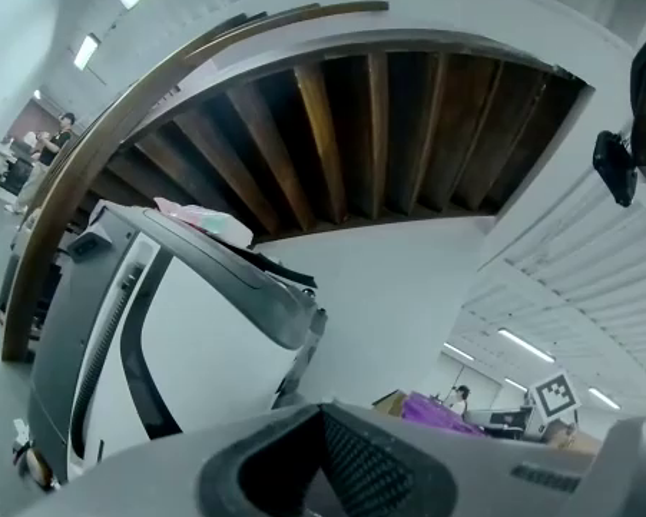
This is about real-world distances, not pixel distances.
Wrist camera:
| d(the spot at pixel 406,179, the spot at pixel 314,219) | 30.8 in. |
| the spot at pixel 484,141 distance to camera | 42.5 in. |
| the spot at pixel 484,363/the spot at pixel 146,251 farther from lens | The spot at pixel 484,363. |
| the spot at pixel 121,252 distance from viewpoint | 13.5 in. |
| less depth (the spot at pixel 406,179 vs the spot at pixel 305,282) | The spot at pixel 305,282. |
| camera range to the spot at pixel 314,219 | 71.3 in. |
